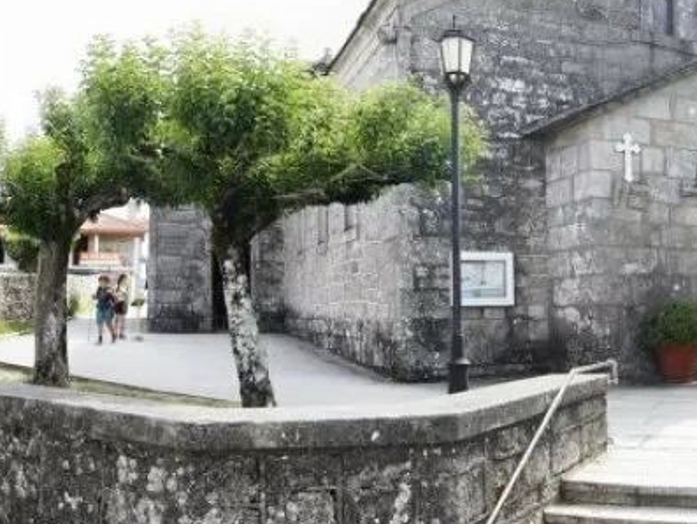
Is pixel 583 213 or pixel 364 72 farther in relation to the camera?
pixel 364 72

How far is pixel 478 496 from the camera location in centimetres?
512

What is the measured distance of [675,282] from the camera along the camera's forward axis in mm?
14087

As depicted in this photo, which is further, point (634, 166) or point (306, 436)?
point (634, 166)

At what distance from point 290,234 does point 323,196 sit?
12502 millimetres

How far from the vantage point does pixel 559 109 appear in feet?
50.4

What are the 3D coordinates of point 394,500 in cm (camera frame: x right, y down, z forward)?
(21, 117, 473)

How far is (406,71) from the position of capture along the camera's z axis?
1419 centimetres

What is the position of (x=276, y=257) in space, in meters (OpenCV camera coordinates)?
(-1.76, -0.11, 22.56)

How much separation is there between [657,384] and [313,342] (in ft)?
24.1

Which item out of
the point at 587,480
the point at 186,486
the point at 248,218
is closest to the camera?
the point at 186,486

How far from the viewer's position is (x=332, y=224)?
17.7 metres

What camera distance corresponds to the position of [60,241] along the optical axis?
11458 mm

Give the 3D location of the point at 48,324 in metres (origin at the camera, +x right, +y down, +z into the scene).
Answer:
(-3.76, 0.79, 11.42)

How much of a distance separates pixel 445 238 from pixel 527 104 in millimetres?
2641

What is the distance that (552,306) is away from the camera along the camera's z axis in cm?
1466

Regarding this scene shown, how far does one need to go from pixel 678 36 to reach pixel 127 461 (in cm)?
1479

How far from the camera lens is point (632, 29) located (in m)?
16.3

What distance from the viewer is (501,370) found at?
47.1 ft

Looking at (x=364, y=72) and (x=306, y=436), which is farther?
(x=364, y=72)

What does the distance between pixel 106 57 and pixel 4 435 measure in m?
4.61

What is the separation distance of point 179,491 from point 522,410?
2162mm

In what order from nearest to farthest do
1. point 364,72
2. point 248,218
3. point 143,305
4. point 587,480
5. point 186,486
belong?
point 186,486
point 587,480
point 248,218
point 364,72
point 143,305
